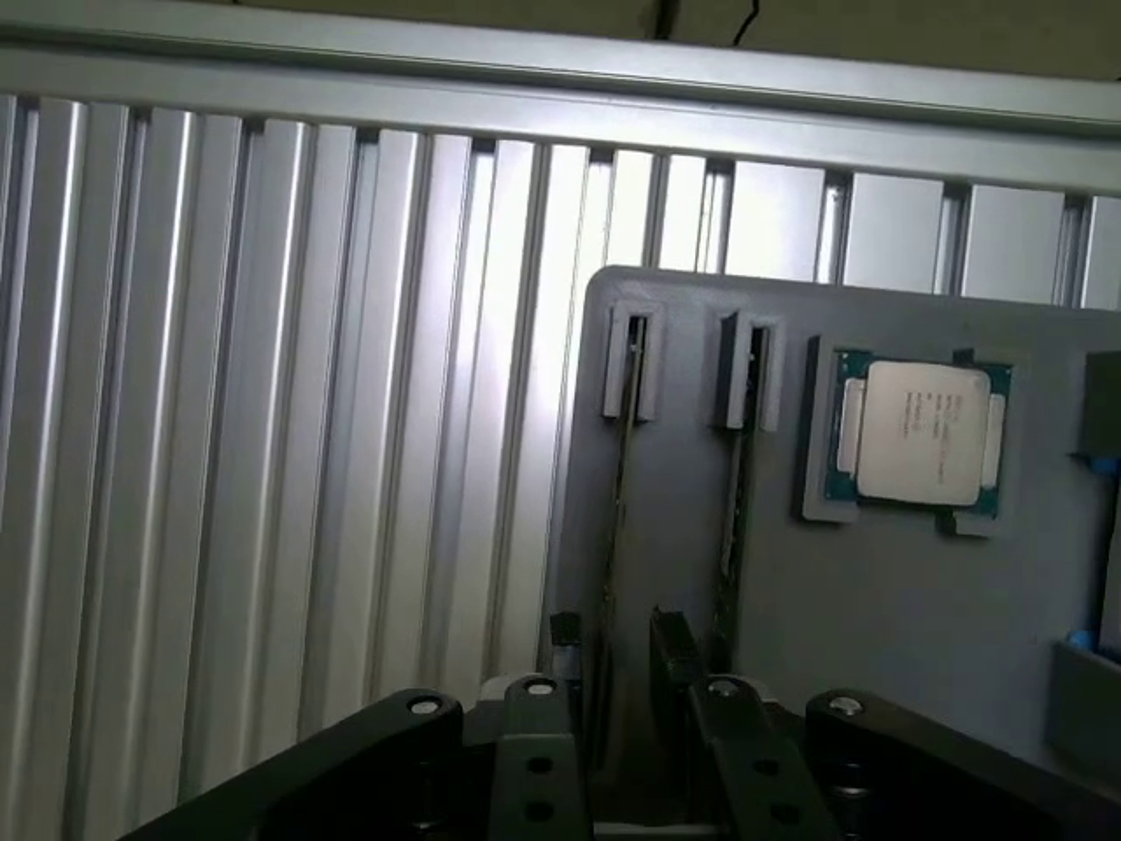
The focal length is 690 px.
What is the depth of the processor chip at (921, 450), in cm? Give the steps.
True size ~ 4.1 cm
Opposite edges: (917, 501), (929, 365)
Size in pixels = sqrt((929 - 917)**2 + (501 - 365)**2) = 137 px
Depth = focal length * true size / size in pixels = 690 * 4.1 / 137 = 20.6 cm
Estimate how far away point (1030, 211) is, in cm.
22.7
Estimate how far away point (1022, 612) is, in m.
0.219
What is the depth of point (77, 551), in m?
0.238
